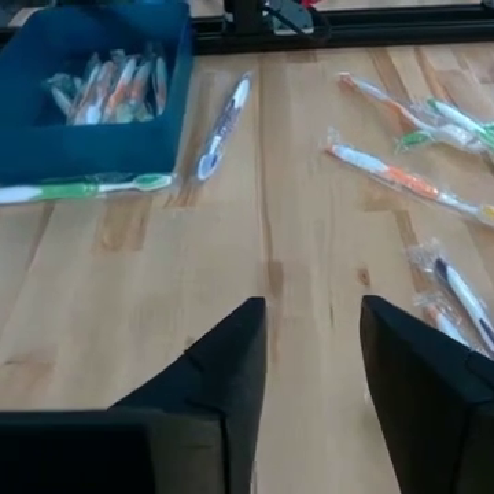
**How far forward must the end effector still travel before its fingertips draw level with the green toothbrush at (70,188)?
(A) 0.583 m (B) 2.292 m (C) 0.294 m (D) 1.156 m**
(C)

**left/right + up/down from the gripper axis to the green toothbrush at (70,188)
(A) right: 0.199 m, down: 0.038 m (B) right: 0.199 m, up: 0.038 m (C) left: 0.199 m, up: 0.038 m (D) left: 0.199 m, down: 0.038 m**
(D)

